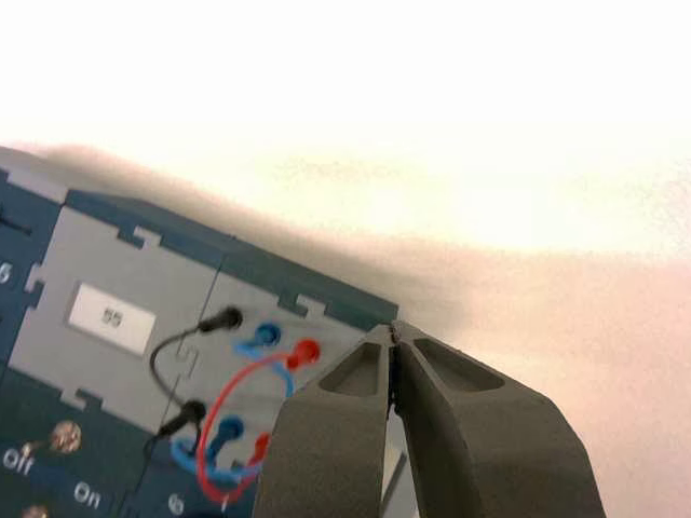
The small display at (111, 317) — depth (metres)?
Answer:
Approximately 0.269 metres.
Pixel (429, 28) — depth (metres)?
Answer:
Approximately 0.319 metres.
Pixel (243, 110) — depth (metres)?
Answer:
Approximately 0.340 metres.
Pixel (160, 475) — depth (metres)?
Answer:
Approximately 0.266 metres.
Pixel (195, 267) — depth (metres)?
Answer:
Approximately 0.261 metres.
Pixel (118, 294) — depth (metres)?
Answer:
Approximately 0.268 metres.
